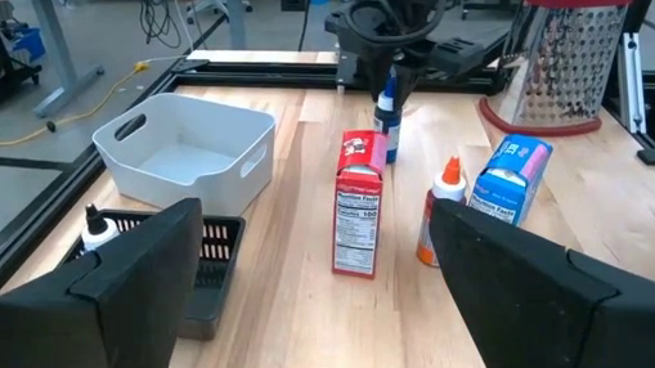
Query: Would a gripper nudging the orange-tipped tube at 449,188 straight to the image's vertical midline push it right or left?
Result: left
Query: Plotting raw top-origin pixel (x, y) centers on a standard y-up chart, which point sits nearer the chart's bottom, the bottle at 386,117 or the orange-tipped tube at 449,188?
Result: the bottle
Query: If the image centre were the origin and the x-axis pointed right, would the orange-tipped tube at 449,188's x value be negative or positive?
Result: positive
Query: For the shortest reach from an image edge to the blue box at 506,175, should the arm enter from the right or left edge?
Result: right
